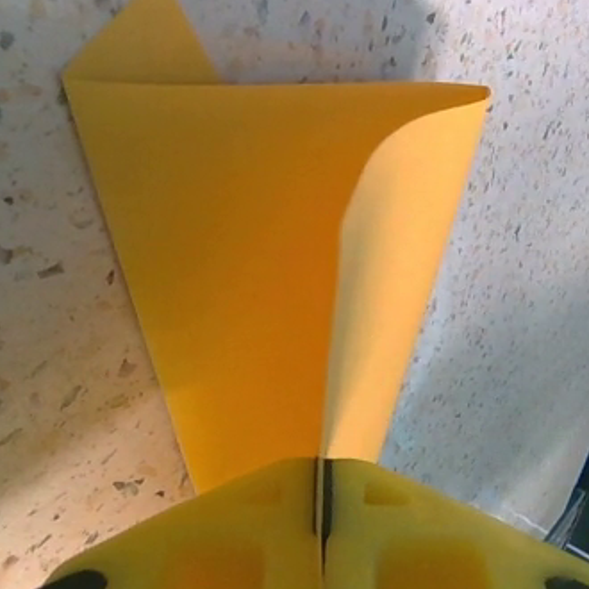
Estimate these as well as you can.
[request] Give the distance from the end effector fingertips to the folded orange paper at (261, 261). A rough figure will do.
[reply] 3 centimetres.
